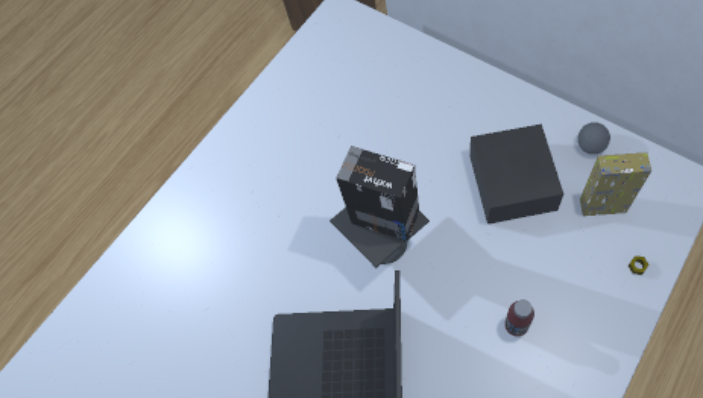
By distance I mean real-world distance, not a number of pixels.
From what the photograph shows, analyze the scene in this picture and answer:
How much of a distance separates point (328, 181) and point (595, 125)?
1.839ft

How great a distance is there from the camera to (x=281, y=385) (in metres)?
1.151

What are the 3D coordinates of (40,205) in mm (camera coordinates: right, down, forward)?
(-1058, 28, 2423)

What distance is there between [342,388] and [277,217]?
37.1 centimetres

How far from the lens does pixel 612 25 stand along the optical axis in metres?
1.368

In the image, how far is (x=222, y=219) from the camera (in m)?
1.329

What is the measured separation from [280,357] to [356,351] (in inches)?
5.37

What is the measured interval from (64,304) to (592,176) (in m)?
1.017

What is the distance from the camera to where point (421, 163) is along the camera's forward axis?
132.5 cm

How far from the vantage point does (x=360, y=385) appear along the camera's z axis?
3.703 feet

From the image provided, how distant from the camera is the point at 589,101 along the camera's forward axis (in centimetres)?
162.1

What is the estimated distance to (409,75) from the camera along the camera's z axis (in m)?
1.428

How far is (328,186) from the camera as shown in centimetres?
133.0

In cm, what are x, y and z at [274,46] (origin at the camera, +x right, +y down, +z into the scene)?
(-29.5, -59.9, 261.6)
